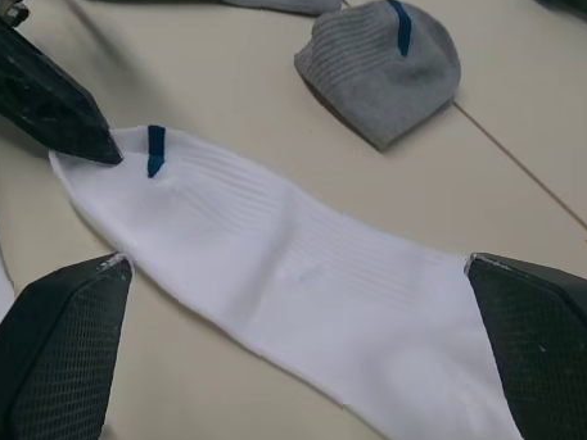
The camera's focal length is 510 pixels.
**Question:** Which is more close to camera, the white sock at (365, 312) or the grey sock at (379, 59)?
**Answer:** the white sock

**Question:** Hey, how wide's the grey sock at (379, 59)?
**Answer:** 0.08 m

